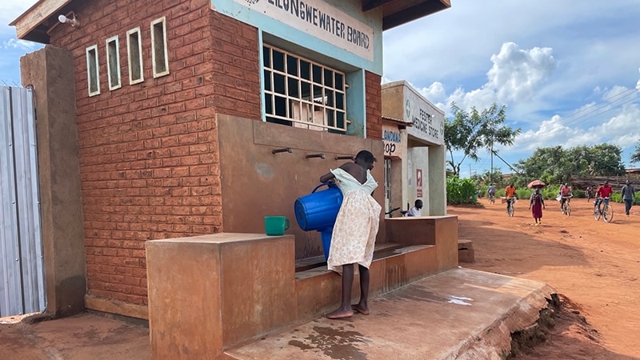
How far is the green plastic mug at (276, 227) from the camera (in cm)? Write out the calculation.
Edge pixels: (264, 225), (289, 225)
Physical span ≈ 20.5 cm
Span in the image = 289 - 264 = 25 px
Focal length ≈ 400 px
Distance = focal length · physical span / span in the image = 400 · 20.5 / 25 = 328.0 cm
